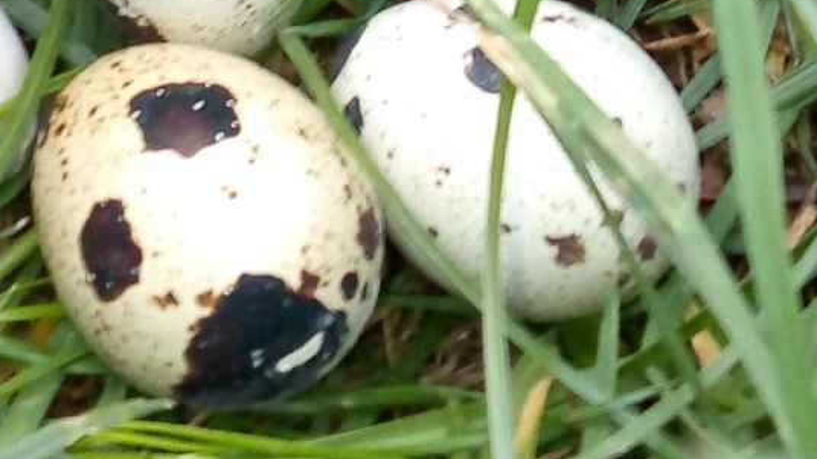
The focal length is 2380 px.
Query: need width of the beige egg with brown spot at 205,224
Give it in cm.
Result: 2.7 centimetres
